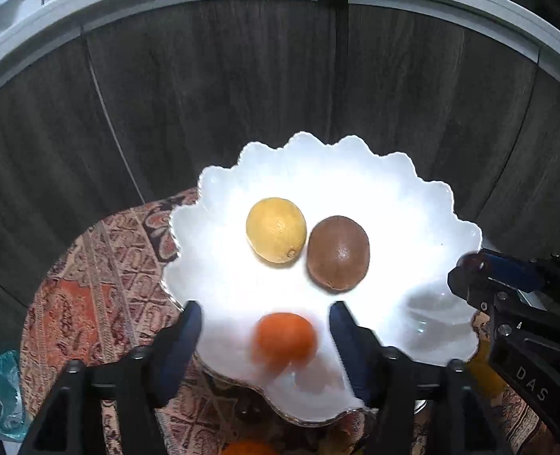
**In this image, which is closer: the point at (x=245, y=70) or the point at (x=167, y=313)?**
point at (x=167, y=313)

**How far does the point at (x=321, y=329) lie from the point of view of this shot, in mm?**
188

**500 mm — is the point at (x=120, y=118) closer than that to the camera?**
yes

**In the actual world, the point at (x=176, y=419) is how far from the point at (x=187, y=406), in mm?**
16

**Depth of the point at (x=176, y=419) from the viewer, in mm?**
136

**Camera distance of the point at (x=235, y=234), in mm?**
233

**Depth to the point at (x=187, y=406), please. [mm]**
145

**how far is it the point at (x=167, y=313) to the point at (x=245, y=70)
[mm]**
382

